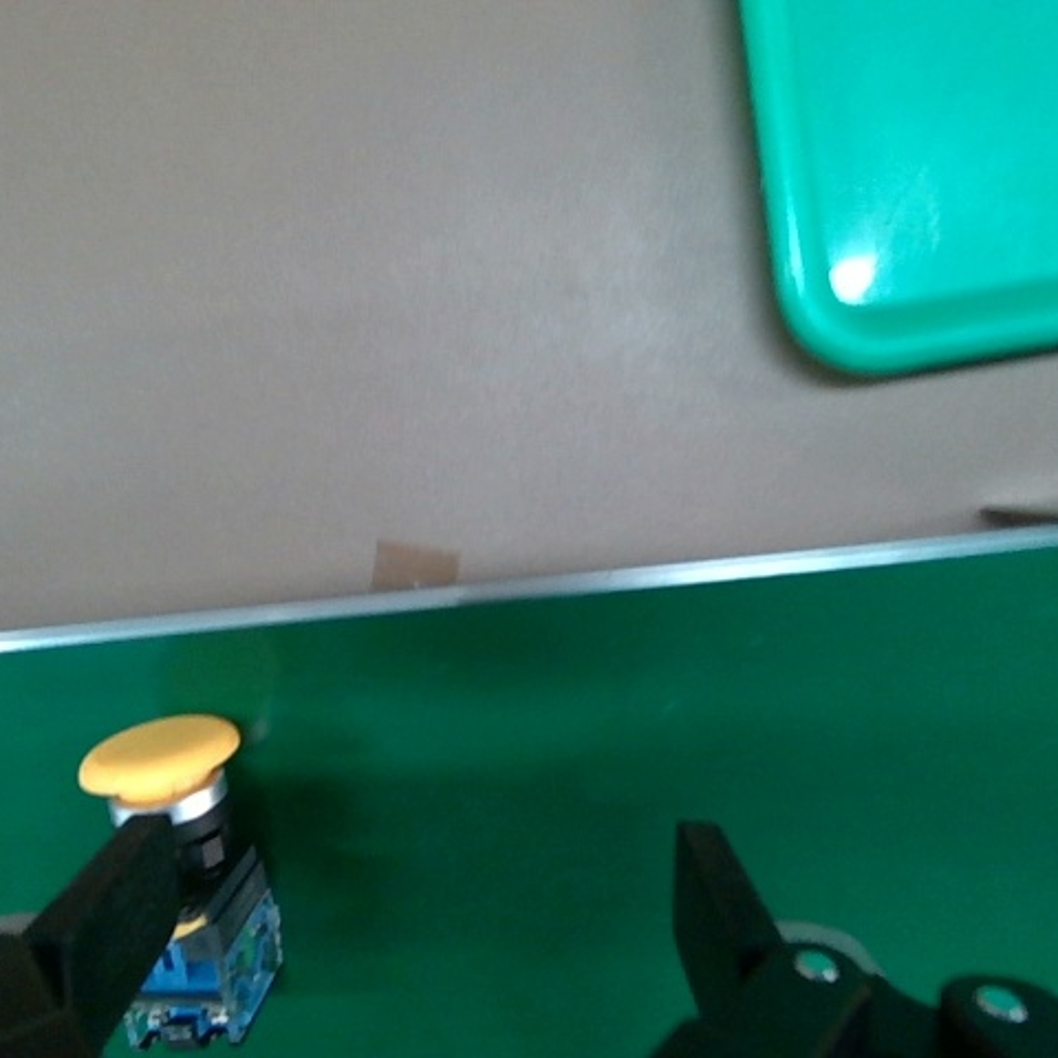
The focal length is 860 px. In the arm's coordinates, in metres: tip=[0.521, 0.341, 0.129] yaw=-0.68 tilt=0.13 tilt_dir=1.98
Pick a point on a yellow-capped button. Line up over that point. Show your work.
Yellow-capped button: pixel (157, 761)
Where the gripper would land: (472, 743)
Offset right in the picture ≈ -0.077 m
Offset up in the picture ≈ 0.001 m
Picture right, in the arm's axes = (cos(yaw), sin(yaw)) = (cos(-0.68), sin(-0.68)) = (0.778, -0.629)
Picture up, in the arm's axes = (-sin(yaw), cos(yaw)) = (0.629, 0.778)
Move = offset right × picture right + offset up × picture up = -0.077 × (0.778, -0.629) + 0.001 × (0.629, 0.778) = (-0.059, 0.049) m
Goal = tip + move = (0.521, 0.341) + (-0.059, 0.049) = (0.462, 0.390) m
Distance to move = √((-0.059)² + 0.049²) = 0.077 m
Already lined up (within 0.02 m)? 0.077 ≥ 0.02, so no
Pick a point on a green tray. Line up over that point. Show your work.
Green tray: pixel (975, 159)
Where the gripper would land: (472, 743)
Offset right in the picture ≈ 0.154 m
Offset up in the picture ≈ 0.169 m
Picture right, in the arm's axes = (cos(yaw), sin(yaw)) = (cos(-0.68), sin(-0.68)) = (0.778, -0.629)
Picture up, in the arm's axes = (-sin(yaw), cos(yaw)) = (0.629, 0.778)
Move = offset right × picture right + offset up × picture up = 0.154 × (0.778, -0.629) + 0.169 × (0.629, 0.778) = (0.226, 0.035) m
Goal = tip + move = (0.521, 0.341) + (0.226, 0.035) = (0.747, 0.376) m
Distance to move = √(0.226² + 0.035²) = 0.229 m
Already lined up (within 0.02 m)? 0.229 ≥ 0.02, so no
